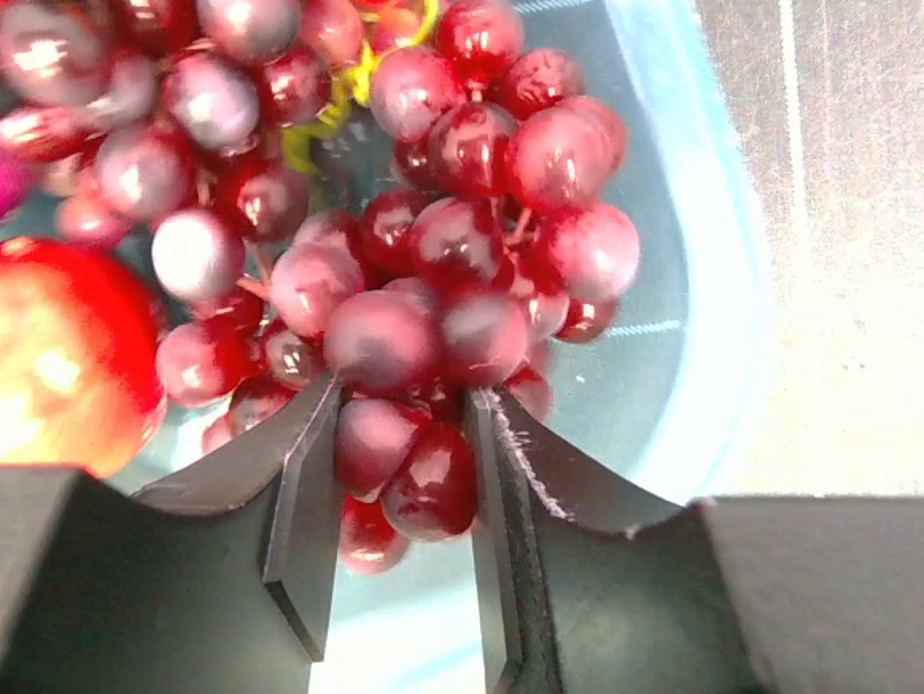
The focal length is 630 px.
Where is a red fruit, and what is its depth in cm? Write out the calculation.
Pixel: (431, 502)
Endpoints: (409, 536), (465, 444)
Apparent size = sqrt((465 - 409)^2 + (536 - 444)^2) = 108 px
Real size: about 2.1 cm
Distance = focal length * real size / apparent size = 630 * 2.1 / 108 = 12.2 cm
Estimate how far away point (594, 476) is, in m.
0.08
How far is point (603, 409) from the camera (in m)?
0.21
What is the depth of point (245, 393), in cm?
15.2
